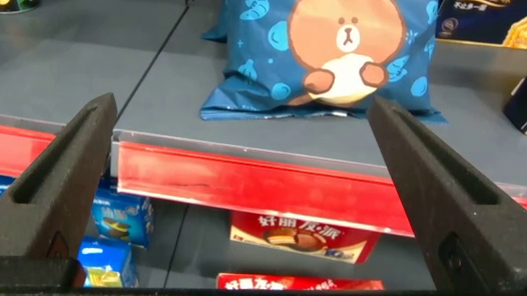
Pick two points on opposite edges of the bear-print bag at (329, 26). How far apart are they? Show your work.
Actual span ≈ 19.9 cm
Opposite edges: (216, 26), (434, 27)
Span in pixels = √((434 − 216)² + (27 − 26)²) = 218 px
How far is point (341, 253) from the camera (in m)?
0.550
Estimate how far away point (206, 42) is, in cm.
34.8
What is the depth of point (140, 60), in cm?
31.7
